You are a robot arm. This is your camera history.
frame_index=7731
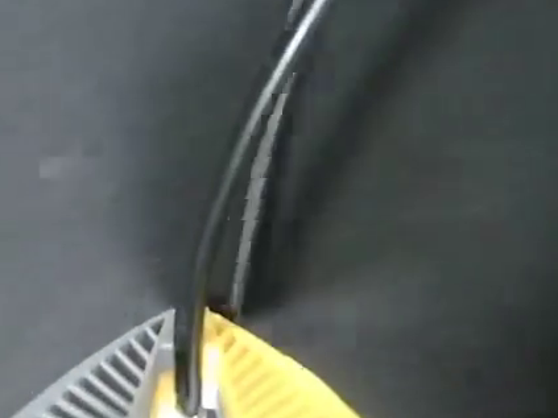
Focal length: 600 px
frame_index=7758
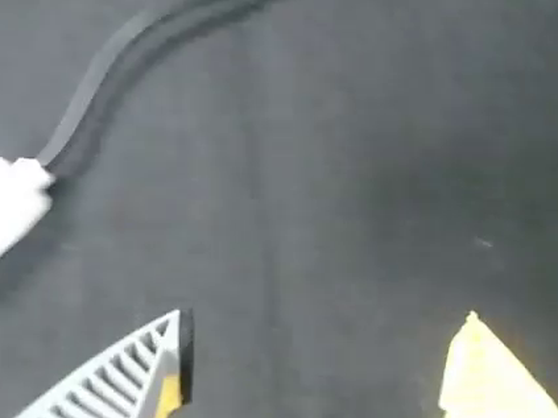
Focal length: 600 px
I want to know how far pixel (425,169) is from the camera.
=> 19.5 cm
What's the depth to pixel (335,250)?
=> 19.6 cm
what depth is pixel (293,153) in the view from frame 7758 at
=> 19.9 cm
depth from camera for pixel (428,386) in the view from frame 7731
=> 12.4 cm
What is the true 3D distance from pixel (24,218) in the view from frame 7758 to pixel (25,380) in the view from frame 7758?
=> 5.7 cm
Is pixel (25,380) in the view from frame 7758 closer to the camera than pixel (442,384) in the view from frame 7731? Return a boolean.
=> false
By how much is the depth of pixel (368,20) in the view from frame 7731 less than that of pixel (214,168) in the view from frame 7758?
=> 9.8 cm
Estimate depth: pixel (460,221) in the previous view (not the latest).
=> 11.3 cm
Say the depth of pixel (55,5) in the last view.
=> 20.8 cm
